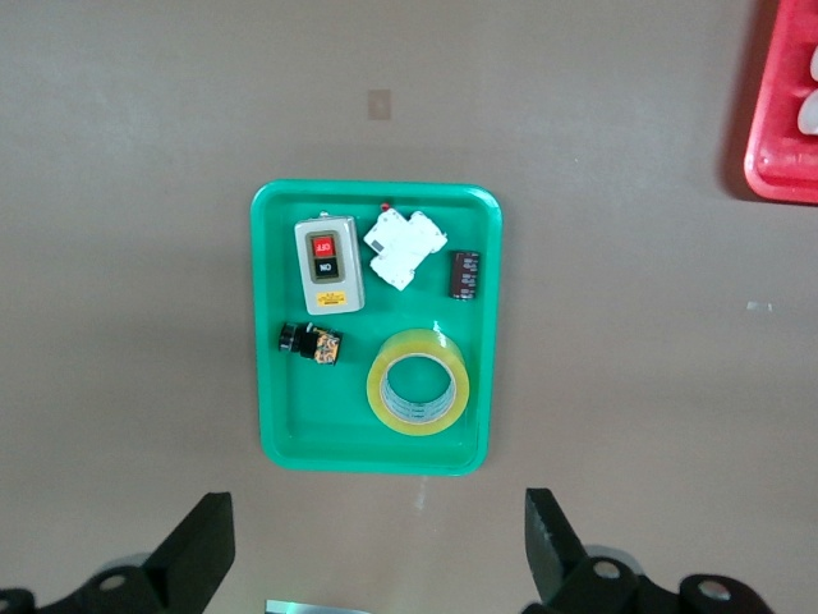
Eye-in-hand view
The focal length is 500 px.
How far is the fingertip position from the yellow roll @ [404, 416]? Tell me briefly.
Roughly 39.2 cm.
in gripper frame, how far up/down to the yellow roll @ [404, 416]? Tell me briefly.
It's 8.7 cm down.
